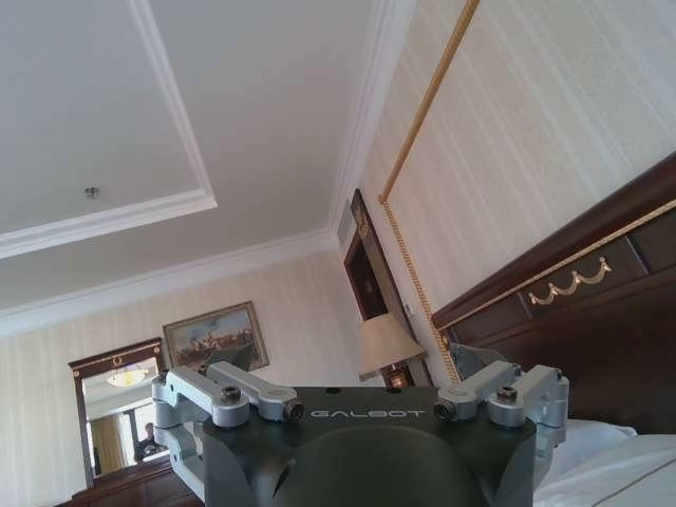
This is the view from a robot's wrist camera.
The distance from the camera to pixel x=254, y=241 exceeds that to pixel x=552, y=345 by 8.4 ft.
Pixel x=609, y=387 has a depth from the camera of 3.7 ft.
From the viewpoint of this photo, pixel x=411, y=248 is 7.8 ft away.
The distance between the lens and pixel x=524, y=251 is 4.6 ft.
